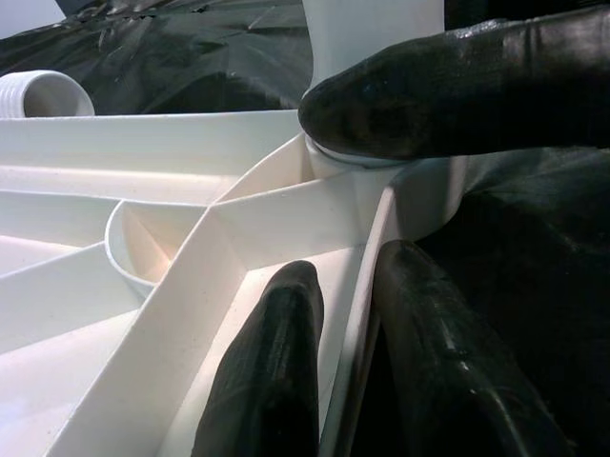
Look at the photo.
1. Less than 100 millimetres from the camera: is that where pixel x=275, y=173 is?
nope
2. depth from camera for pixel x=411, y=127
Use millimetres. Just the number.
89
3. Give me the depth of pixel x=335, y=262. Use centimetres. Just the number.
13.0
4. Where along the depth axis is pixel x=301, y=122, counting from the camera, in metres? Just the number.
0.107
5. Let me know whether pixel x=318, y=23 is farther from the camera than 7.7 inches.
nope
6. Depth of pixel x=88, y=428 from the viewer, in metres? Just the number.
0.084
